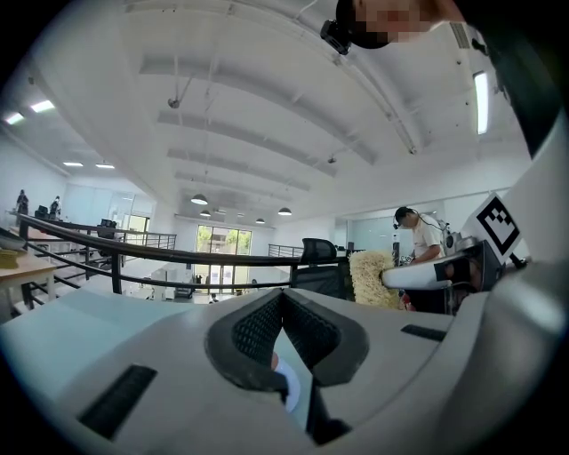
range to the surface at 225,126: 2.7 meters
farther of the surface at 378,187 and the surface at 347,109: The surface at 378,187
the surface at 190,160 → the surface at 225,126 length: 1.7 meters
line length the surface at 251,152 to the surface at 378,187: 3.8 meters
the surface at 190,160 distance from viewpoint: 3.5 meters
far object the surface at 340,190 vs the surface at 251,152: The surface at 340,190
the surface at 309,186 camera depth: 5.5 meters
